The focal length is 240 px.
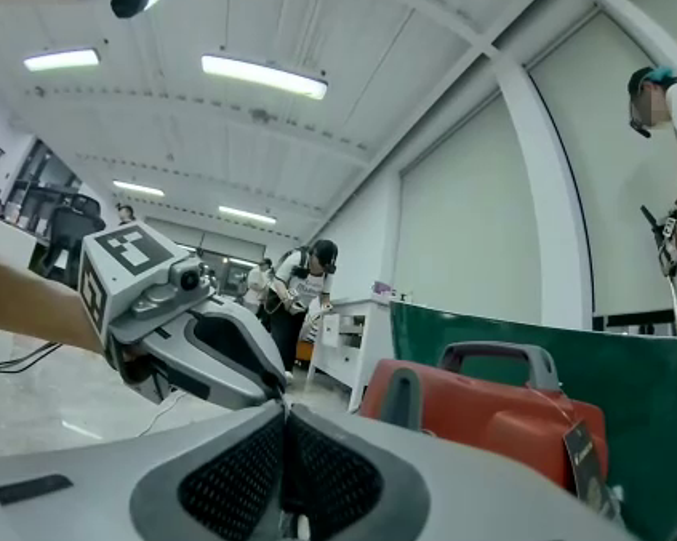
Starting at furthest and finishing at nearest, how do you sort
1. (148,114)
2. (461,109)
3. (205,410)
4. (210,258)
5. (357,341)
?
(210,258)
(148,114)
(461,109)
(357,341)
(205,410)

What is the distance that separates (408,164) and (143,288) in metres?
3.182

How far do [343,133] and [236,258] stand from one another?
3346mm

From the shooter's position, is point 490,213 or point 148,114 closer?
point 490,213

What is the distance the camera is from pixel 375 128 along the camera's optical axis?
2796 millimetres

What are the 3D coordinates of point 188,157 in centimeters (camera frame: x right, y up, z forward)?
(-254.2, 205.1, 352.0)

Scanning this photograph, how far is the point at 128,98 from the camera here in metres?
2.090

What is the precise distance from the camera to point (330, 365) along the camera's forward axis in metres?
1.906

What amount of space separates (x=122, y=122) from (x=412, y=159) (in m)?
4.263

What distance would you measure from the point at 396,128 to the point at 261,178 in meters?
2.486

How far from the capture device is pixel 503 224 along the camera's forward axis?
1552 mm

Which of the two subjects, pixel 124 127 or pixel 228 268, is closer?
pixel 124 127

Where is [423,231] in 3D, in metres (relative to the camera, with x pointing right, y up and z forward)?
(0.840, 0.387, 2.382)

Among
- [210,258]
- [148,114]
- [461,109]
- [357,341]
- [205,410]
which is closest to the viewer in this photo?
[205,410]

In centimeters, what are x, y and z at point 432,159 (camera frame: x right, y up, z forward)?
(104.1, 119.4, 250.1)

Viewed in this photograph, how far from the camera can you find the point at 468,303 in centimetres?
167.1

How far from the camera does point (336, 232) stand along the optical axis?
4328 mm

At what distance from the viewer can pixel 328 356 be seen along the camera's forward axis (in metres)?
1.988

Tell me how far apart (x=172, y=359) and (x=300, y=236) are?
5.331 m

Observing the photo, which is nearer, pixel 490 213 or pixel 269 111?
pixel 490 213

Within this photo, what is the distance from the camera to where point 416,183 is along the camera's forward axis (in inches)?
105.84

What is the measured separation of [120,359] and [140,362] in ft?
0.057

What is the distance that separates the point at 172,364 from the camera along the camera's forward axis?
13.6 centimetres
